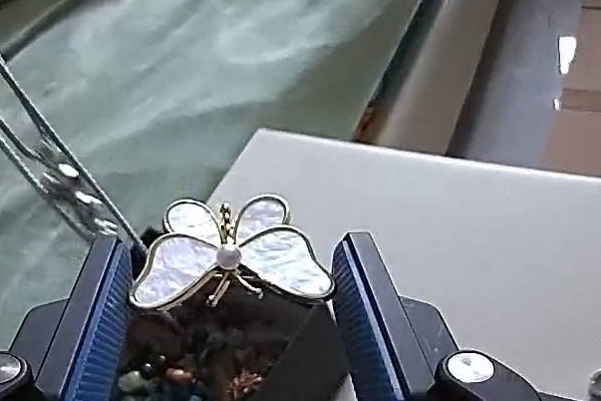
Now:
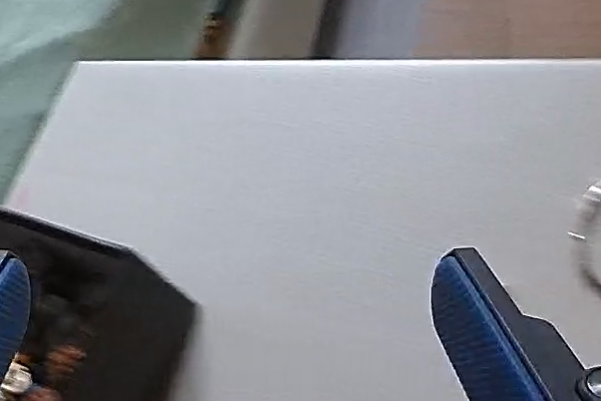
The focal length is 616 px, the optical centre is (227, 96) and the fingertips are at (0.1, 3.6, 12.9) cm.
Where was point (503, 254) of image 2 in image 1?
out of view
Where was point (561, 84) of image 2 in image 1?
out of view
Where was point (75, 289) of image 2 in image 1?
[249, 327]
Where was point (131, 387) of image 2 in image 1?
out of view
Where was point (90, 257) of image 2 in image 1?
[269, 300]
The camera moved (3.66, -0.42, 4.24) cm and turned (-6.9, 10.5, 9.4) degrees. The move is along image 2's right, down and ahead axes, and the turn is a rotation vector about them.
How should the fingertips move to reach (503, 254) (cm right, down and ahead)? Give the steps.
Match in image 1: out of view, so can't triangulate
Depth ≈ 20.5 cm
Right of the camera ≈ 10.1 cm
Down from the camera ≈ 5.8 cm
Offset = (right, down, depth) - fingertips = (10.1, 5.8, 20.5) - (0.1, 3.6, 12.9) = (10.0, 2.2, 7.6) cm
Would the fingertips close on that exact spot? no
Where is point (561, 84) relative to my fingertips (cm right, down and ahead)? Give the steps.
Match in image 1: out of view, so can't triangulate
Depth ≈ 23.5 cm
Right of the camera ≈ 14.2 cm
Down from the camera ≈ -0.5 cm
Offset = (right, down, depth) - fingertips = (14.2, -0.5, 23.5) - (0.1, 3.6, 12.9) = (14.1, -4.1, 10.6) cm
Would the fingertips close on that exact spot? no
